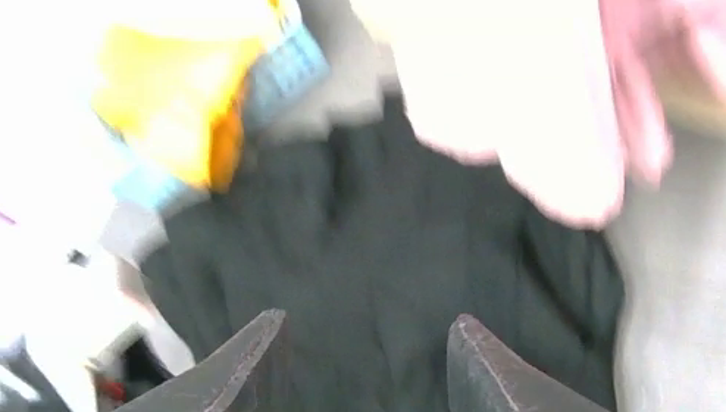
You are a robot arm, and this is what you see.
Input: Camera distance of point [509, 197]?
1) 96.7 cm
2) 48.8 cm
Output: 2
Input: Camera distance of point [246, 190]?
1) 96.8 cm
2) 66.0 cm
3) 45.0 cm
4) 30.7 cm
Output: 2
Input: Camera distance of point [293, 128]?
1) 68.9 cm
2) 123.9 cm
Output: 1
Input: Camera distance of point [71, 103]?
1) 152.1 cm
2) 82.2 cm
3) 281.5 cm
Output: 2
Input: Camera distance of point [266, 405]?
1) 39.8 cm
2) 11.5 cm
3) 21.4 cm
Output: 2
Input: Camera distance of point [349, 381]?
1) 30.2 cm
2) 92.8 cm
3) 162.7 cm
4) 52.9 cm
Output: 4
